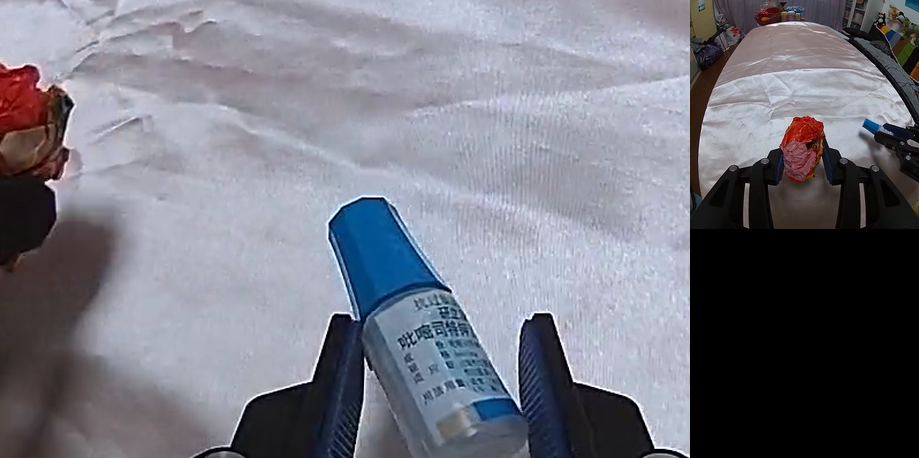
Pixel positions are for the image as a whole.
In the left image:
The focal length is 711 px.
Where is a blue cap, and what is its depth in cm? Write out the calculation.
Position in the image: (383, 255)
Opposite edges: (340, 267), (412, 238)
Size in the image = sqrt((412 - 340)**2 + (267 - 238)**2) = 78 px
True size ~ 1.5 cm
Distance = focal length * true size / size in the image = 711 * 1.5 / 78 = 13.7 cm
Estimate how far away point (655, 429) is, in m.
0.134
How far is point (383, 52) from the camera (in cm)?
20.3
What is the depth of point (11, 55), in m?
0.244
